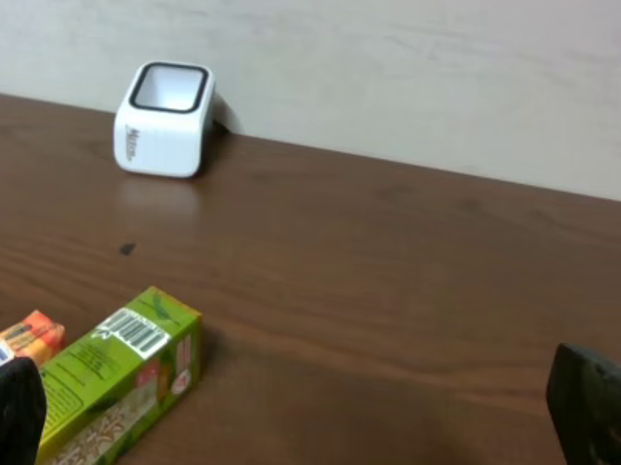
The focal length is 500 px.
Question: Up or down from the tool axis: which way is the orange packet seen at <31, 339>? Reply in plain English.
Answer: Go down.

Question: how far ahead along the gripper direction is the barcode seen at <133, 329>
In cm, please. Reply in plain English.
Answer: I'd say 13.1cm.

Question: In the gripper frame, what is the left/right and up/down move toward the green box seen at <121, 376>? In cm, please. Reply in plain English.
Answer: The gripper should go 7.5cm to the left and 9.0cm down.

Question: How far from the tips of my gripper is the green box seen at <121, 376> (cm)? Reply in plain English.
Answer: About 15.6cm straight-line.

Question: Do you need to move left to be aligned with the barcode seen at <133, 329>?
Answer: yes

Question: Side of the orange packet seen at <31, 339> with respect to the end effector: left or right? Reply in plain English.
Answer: Left, I think.

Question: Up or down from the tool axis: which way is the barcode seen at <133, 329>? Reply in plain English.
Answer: In the gripper's own frame, the vertical direction toward the barcode seen at <133, 329> is down.

